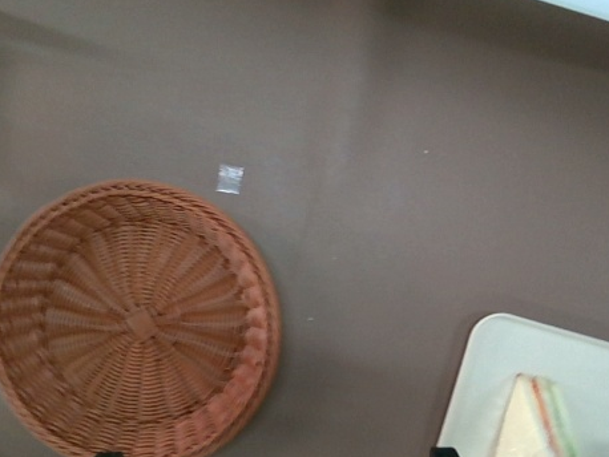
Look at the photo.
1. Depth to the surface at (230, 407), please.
approximately 0.519 m
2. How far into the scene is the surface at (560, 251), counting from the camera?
approximately 0.563 m
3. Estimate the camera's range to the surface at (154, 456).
approximately 0.509 m
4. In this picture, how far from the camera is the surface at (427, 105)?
approximately 0.573 m
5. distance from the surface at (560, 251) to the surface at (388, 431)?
approximately 0.275 m
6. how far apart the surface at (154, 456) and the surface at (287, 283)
approximately 0.224 m
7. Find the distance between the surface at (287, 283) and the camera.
approximately 0.564 m
